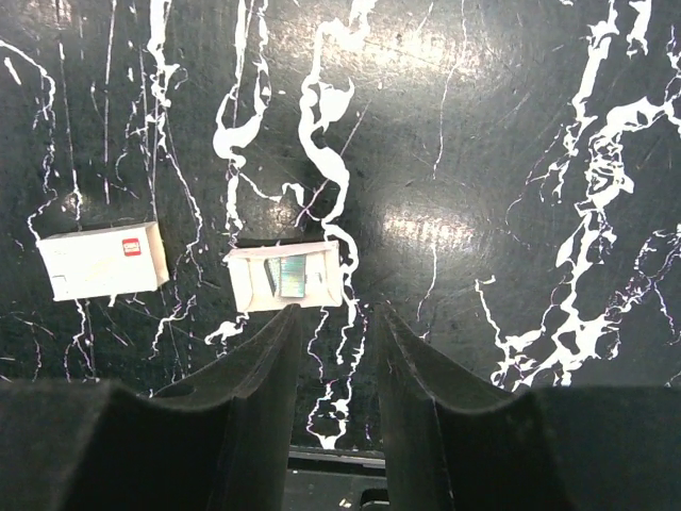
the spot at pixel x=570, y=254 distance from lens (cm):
21.4
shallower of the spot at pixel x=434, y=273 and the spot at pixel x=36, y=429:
spot at pixel x=36, y=429
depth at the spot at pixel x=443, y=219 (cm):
20.8
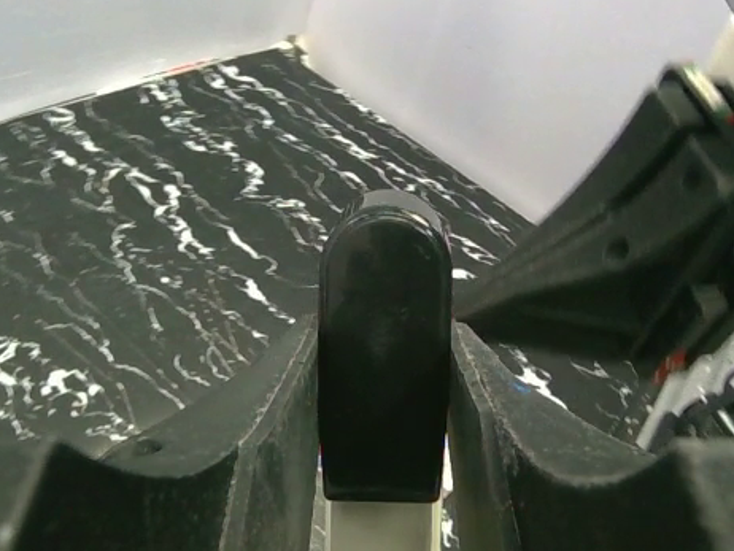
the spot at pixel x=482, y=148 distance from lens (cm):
87.6
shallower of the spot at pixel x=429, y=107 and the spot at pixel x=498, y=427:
spot at pixel x=498, y=427
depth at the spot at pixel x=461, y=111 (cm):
87.0
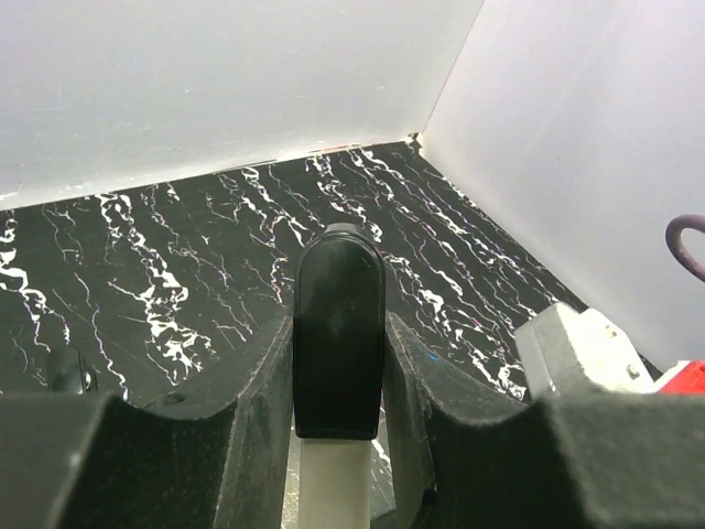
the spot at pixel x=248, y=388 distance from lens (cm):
8.0
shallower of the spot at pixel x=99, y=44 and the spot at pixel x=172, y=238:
spot at pixel x=99, y=44
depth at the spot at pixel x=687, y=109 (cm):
57.3
